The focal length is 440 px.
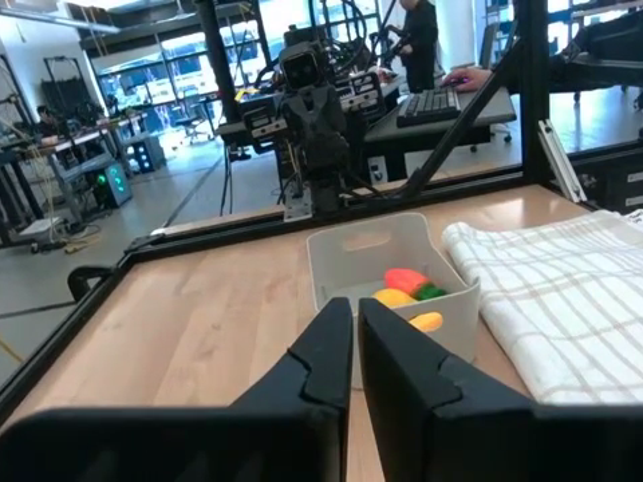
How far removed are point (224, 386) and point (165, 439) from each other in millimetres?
411

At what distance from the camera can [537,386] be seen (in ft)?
1.053

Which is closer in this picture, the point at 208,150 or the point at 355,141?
the point at 355,141

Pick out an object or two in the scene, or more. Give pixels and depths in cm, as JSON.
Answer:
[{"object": "container", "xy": [347, 271], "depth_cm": 51.9}]

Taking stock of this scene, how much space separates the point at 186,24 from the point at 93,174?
1900mm

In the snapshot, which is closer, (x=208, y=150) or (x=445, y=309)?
(x=445, y=309)

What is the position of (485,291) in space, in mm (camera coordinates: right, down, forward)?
(164, 50, 434)

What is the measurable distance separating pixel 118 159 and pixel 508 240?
5.121 m

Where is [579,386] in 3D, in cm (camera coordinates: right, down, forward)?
(18.9, 10.6, 31.5)

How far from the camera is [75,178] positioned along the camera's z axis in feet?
14.429

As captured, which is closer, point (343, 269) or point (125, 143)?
point (343, 269)

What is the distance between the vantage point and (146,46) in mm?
4691

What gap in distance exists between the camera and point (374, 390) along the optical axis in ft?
0.292

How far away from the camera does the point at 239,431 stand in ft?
0.115

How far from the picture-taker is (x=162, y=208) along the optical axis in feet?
14.272

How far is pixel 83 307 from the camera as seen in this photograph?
0.612 m

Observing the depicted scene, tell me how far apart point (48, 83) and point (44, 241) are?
73.90 inches

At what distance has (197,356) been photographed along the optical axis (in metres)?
0.472
